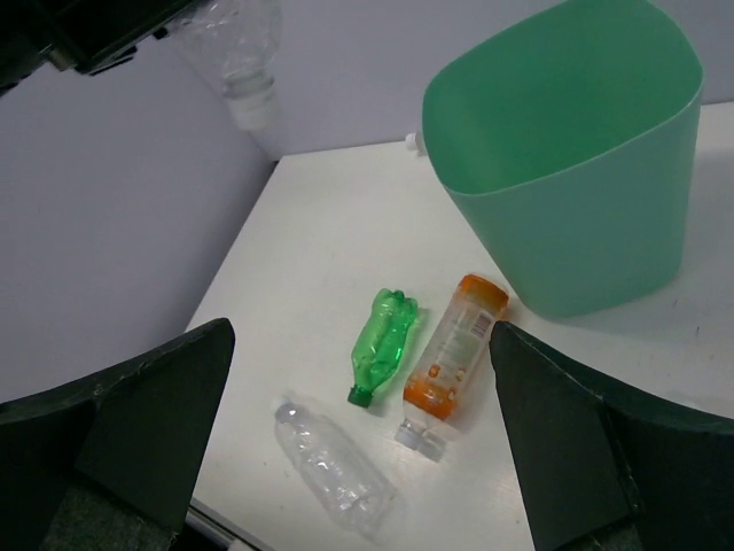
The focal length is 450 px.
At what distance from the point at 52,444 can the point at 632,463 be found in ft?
0.287

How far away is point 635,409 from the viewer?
7.5 cm

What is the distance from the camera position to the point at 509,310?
0.570m

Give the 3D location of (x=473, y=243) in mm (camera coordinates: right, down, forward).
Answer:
(139, -41, 653)

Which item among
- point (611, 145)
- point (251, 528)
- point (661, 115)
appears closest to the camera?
point (661, 115)

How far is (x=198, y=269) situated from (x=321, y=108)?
1.388ft

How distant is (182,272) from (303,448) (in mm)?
497

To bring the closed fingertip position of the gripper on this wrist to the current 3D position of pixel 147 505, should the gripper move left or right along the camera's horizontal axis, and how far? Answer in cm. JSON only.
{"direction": "left", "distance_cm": 4.4}

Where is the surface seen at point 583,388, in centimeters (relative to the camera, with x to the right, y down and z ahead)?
(4.0, 2.3, 8.7)

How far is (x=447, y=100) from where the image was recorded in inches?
18.30

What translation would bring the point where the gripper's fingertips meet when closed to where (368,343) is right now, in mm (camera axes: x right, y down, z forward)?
(-5, 75, 443)

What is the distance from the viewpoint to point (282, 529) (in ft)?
1.874

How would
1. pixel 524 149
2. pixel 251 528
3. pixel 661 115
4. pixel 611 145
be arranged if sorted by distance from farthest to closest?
1. pixel 251 528
2. pixel 524 149
3. pixel 611 145
4. pixel 661 115

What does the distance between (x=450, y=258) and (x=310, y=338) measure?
0.829 ft

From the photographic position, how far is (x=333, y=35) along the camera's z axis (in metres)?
0.697

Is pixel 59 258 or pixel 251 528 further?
pixel 59 258

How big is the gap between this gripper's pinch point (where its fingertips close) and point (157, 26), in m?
0.184

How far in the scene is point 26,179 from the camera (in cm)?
70.7

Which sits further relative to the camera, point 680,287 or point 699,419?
point 680,287

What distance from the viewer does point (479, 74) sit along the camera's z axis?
1.510 feet

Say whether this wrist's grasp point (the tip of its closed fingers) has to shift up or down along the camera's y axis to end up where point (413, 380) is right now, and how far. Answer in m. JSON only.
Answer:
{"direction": "down", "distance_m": 0.105}

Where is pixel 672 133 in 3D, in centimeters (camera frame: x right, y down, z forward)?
(21.0, -9.8, 31.6)

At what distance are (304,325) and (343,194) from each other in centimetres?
27.5

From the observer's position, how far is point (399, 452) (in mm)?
546

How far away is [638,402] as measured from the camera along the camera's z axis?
0.261 ft

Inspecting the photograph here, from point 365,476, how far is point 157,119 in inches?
29.70

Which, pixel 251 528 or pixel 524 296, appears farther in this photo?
pixel 251 528
